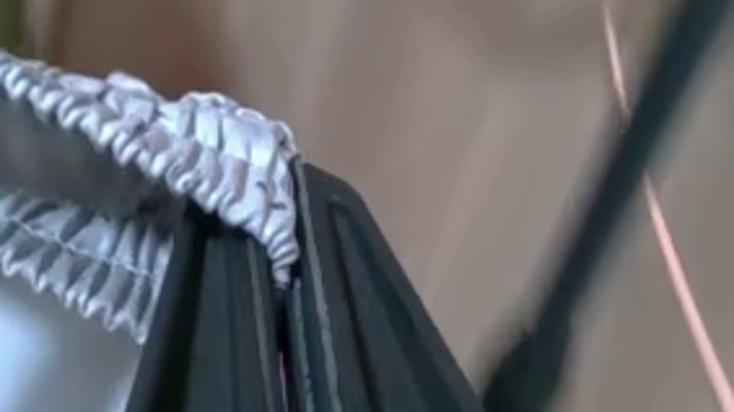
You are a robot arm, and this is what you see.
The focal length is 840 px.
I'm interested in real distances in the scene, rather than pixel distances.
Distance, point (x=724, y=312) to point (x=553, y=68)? 6.4 inches
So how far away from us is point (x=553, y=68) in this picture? 19.3 inches
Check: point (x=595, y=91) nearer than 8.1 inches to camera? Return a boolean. false
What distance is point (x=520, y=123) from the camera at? 20.0 inches
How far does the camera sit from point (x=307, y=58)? 21.1 inches
